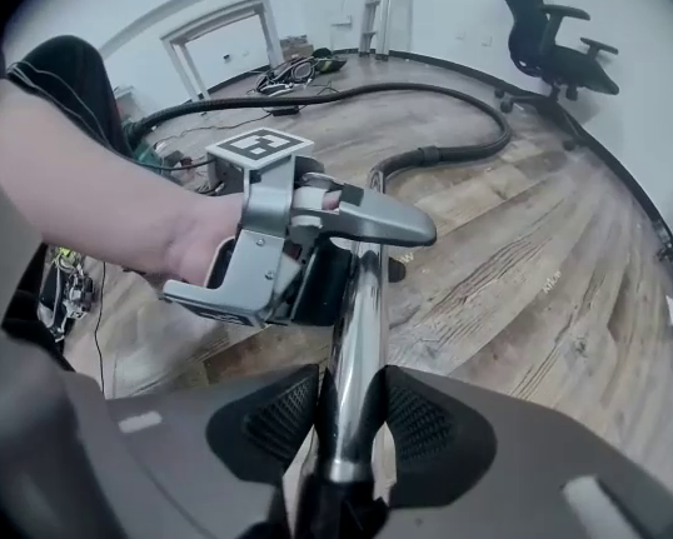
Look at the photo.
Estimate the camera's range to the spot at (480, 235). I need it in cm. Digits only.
31.2
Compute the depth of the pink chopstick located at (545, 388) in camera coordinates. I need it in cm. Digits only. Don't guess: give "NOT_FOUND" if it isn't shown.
NOT_FOUND
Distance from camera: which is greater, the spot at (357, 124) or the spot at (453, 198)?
spot at (357, 124)
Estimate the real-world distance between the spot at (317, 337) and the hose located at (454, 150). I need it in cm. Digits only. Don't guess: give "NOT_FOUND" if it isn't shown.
55.3
